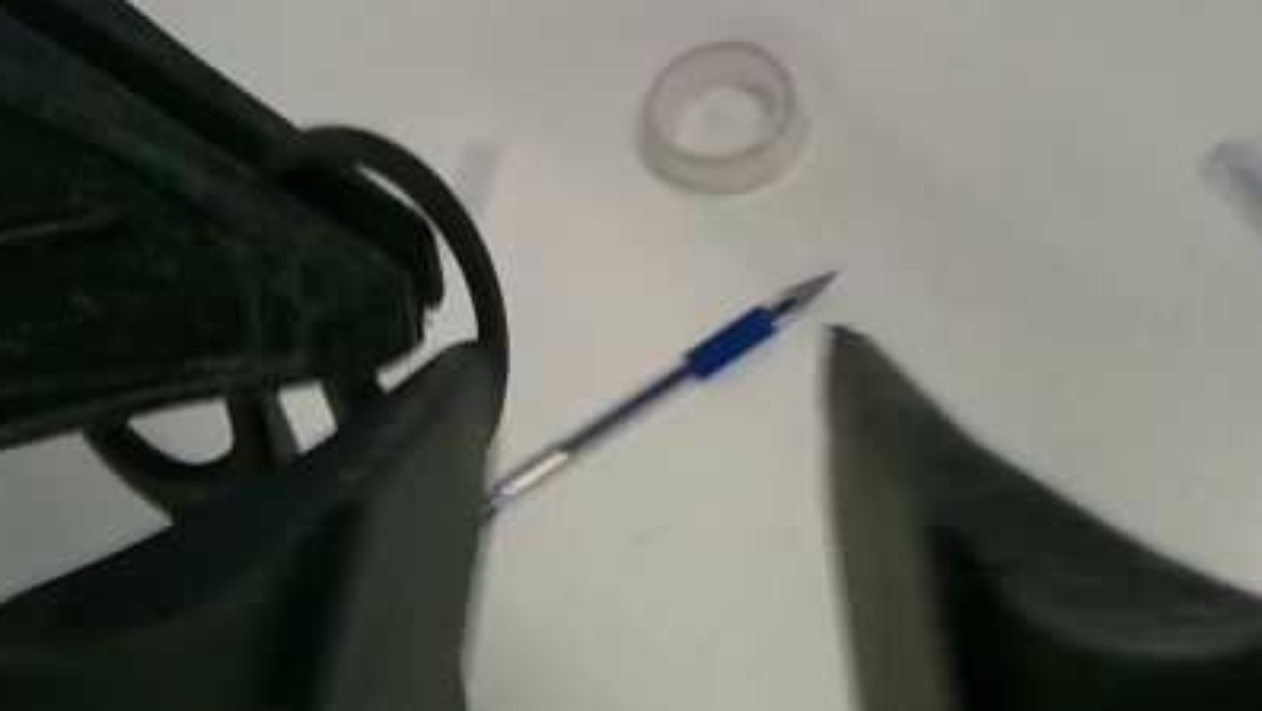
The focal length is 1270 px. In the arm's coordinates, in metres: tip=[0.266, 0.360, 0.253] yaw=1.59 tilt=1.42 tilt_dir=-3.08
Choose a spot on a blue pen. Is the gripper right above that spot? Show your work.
Blue pen: at (734, 339)
Where the gripper would land: (921, 693)
Error right in the image ≈ -0.047 m
Error up in the image ≈ 0.106 m
Image right, in the arm's axes = (cos(yaw), sin(yaw)) = (cos(1.59), sin(1.59)) = (-0.019, 1.000)
Image up, in the arm's axes = (-sin(yaw), cos(yaw)) = (-1.000, -0.019)
Move = error right × image right + error up × image up = -0.047 × (-0.019, 1.000) + 0.106 × (-1.000, -0.019) = (-0.105, -0.049) m
New position = tip + move = (0.266, 0.360) + (-0.105, -0.049) = (0.161, 0.311) m
Distance to move = √((-0.105)² + (-0.049)²) = 0.116 m
Lined up (within 0.02 m)? 0.116 ≥ 0.02, so no
